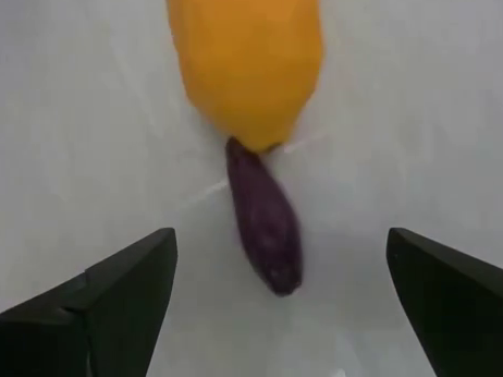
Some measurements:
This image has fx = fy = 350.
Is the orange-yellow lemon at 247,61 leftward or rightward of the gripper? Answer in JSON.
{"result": "left"}
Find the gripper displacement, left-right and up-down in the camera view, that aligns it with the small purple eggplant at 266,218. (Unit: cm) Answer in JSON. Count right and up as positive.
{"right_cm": -0.5, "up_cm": 0.2}
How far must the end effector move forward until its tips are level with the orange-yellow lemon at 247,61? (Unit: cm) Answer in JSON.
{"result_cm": 0.9}
